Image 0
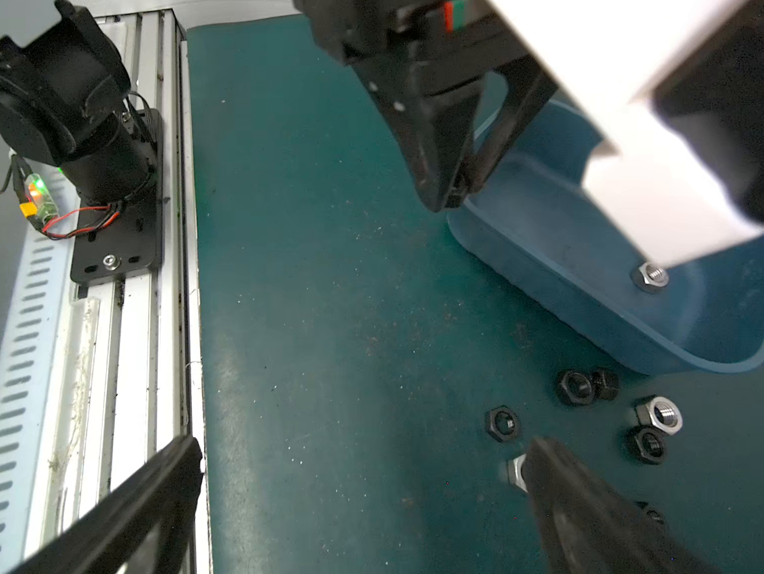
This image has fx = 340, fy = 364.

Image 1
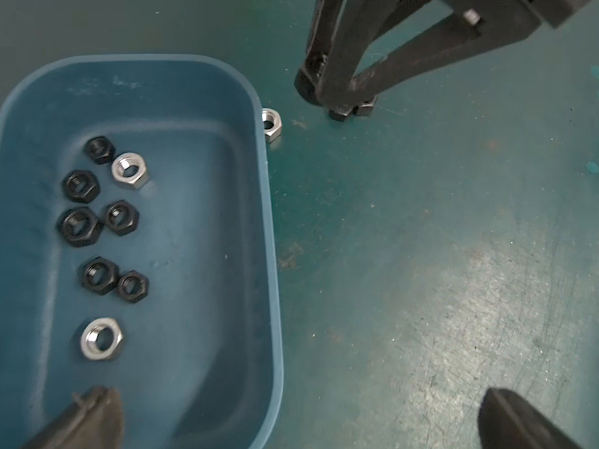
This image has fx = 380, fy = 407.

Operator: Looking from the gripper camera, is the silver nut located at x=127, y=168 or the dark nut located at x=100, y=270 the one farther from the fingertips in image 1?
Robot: silver nut
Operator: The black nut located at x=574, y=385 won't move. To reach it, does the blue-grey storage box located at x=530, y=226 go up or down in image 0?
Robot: down
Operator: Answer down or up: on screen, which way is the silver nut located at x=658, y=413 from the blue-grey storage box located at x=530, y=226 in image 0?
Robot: down
